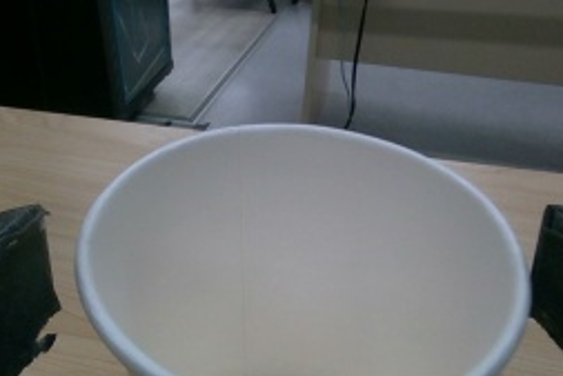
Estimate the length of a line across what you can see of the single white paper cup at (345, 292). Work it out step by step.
Actual size ≈ 7.0 cm
Opposite edges: (81, 292), (528, 292)
Apparent size = 528 − 81 = 447 px
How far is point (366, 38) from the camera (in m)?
1.406
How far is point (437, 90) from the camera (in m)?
2.171
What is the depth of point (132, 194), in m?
0.113
